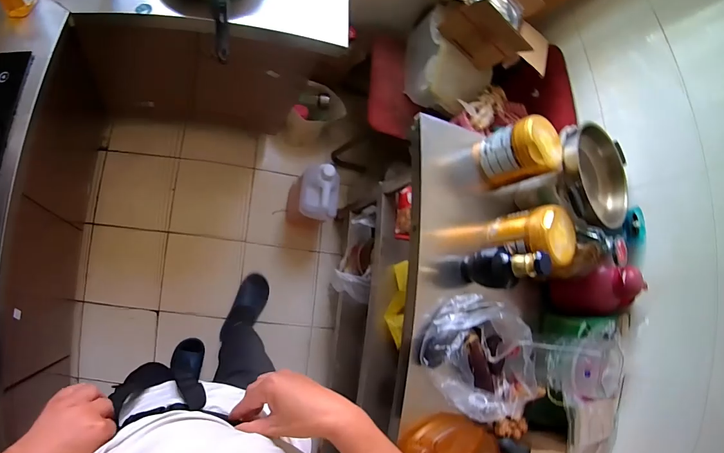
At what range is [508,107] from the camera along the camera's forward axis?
4.084 ft

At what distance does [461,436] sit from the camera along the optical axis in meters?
0.752

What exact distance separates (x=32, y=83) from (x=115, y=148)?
806 mm

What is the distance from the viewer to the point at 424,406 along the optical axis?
0.801m

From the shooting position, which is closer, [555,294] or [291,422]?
[291,422]

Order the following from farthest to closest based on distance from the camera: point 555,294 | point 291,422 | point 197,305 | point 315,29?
1. point 197,305
2. point 555,294
3. point 315,29
4. point 291,422

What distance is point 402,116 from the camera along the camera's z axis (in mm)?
1346

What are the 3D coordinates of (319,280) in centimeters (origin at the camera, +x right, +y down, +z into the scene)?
(-17.2, 21.8, 157.2)

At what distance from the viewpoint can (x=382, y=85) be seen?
52.18 inches

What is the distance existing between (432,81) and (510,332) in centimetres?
79.6

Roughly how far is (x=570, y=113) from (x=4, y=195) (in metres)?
1.553

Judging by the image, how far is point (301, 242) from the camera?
155.7cm

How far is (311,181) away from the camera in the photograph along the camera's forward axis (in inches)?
53.98

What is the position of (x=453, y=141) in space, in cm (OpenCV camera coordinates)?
(24.6, -22.4, 100.3)

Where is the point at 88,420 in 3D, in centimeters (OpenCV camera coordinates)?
(-28.6, 20.7, 30.8)

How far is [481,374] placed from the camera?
31.85 inches

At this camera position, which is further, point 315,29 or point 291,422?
point 315,29

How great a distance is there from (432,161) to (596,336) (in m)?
0.606

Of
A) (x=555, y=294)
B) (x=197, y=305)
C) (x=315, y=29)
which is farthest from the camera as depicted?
(x=197, y=305)

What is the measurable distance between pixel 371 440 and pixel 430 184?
28.91 inches

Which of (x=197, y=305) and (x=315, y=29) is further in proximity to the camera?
(x=197, y=305)

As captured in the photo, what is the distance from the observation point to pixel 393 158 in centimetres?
156.2

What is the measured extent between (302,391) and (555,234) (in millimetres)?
645
